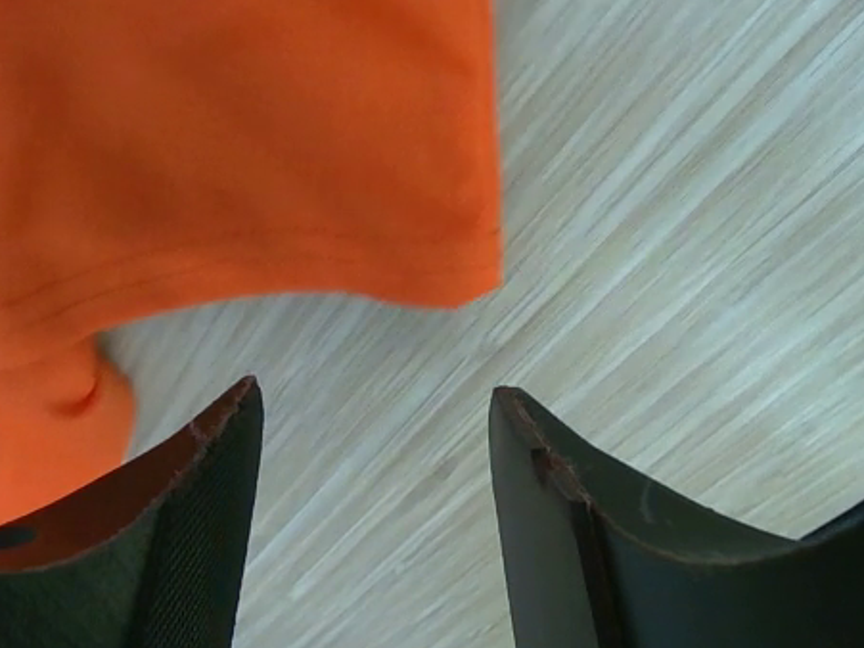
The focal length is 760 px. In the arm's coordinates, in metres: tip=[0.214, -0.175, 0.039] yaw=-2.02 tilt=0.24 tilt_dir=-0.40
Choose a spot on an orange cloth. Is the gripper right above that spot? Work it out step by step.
Orange cloth: pixel (110, 81)
Spot straight below the gripper: (384, 308)
Gap right in the picture ≈ -0.050 m
Gap up in the picture ≈ 0.055 m
Picture right, in the arm's axes = (cos(yaw), sin(yaw)) = (cos(-2.02), sin(-2.02)) = (-0.434, -0.901)
Picture up, in the arm's axes = (-sin(yaw), cos(yaw)) = (0.901, -0.434)
Move = gap right × picture right + gap up × picture up = -0.050 × (-0.434, -0.901) + 0.055 × (0.901, -0.434) = (0.071, 0.021) m
Target = tip + move = (0.214, -0.175) + (0.071, 0.021) = (0.285, -0.154) m
Length of the move = √(0.071² + 0.021²) = 0.074 m
Lined up (within 0.02 m)? 0.074 ≥ 0.02, so no
